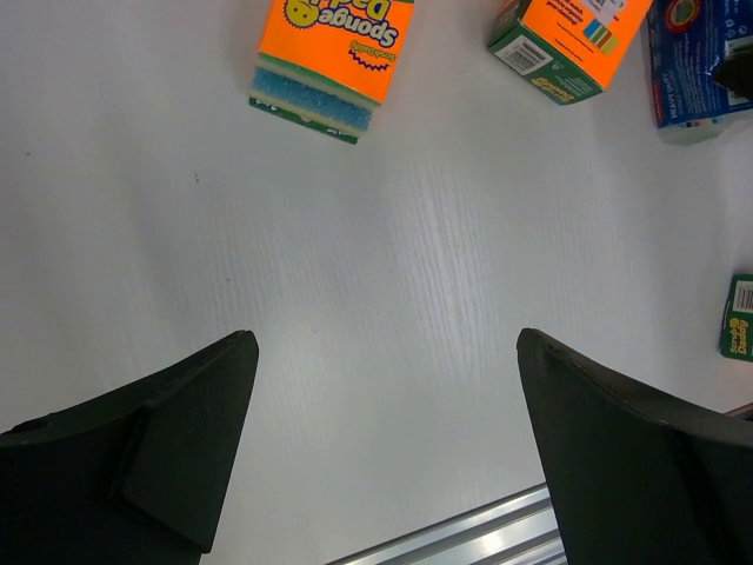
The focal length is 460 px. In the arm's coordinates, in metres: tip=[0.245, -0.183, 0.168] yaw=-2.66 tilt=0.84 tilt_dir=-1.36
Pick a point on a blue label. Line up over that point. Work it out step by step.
Blue label: pixel (694, 34)
Going straight down, the gripper lands at: (321, 296)
Gap right in the image ≈ 0.250 m
Gap up in the image ≈ 0.173 m
Image right, in the arm's axes = (cos(yaw), sin(yaw)) = (cos(-2.66), sin(-2.66)) = (-0.886, -0.463)
Image up, in the arm's axes = (-sin(yaw), cos(yaw)) = (0.463, -0.886)
Move = gap right * image right + gap up * image up = 0.250 * (-0.886, -0.463) + 0.173 * (0.463, -0.886) = (-0.141, -0.269) m
Target = tip + move = (0.245, -0.183) + (-0.141, -0.269) = (0.104, -0.452) m
Distance to move = sqrt((-0.141)^2 + (-0.269)^2) = 0.304 m
Already lined up (within 0.02 m)? 0.304 >= 0.02, so no
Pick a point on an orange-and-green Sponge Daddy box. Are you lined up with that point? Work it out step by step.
Orange-and-green Sponge Daddy box: pixel (566, 46)
Going straight down, the gripper lands at: (321, 296)
Gap right in the image ≈ 0.141 m
Gap up in the image ≈ 0.149 m
Image right, in the arm's axes = (cos(yaw), sin(yaw)) = (cos(-2.66), sin(-2.66)) = (-0.886, -0.463)
Image up, in the arm's axes = (-sin(yaw), cos(yaw)) = (0.463, -0.886)
Move = gap right * image right + gap up * image up = 0.141 * (-0.886, -0.463) + 0.149 * (0.463, -0.886) = (-0.056, -0.197) m
Target = tip + move = (0.245, -0.183) + (-0.056, -0.197) = (0.189, -0.380) m
Distance to move = sqrt((-0.056)^2 + (-0.197)^2) = 0.205 m
Lined up (within 0.02 m)? 0.205 >= 0.02, so no
